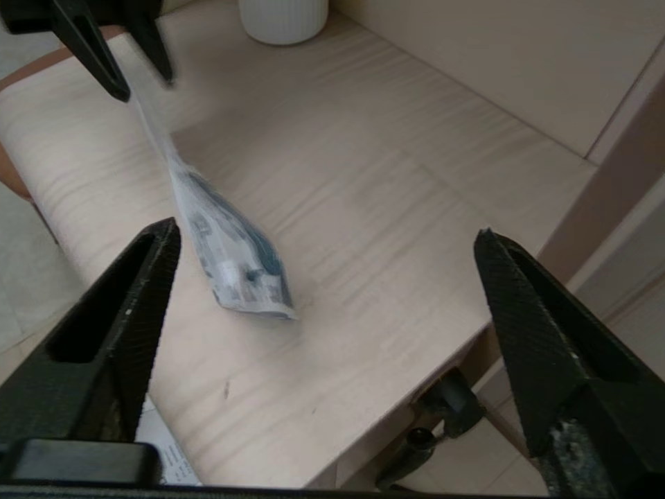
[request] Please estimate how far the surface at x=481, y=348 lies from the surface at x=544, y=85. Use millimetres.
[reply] 206
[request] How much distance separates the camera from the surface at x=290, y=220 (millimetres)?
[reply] 334
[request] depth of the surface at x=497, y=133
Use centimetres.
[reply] 37.8
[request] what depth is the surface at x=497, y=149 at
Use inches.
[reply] 14.5
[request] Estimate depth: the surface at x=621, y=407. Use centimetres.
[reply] 7.3
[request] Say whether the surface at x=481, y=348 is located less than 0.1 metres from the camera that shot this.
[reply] no
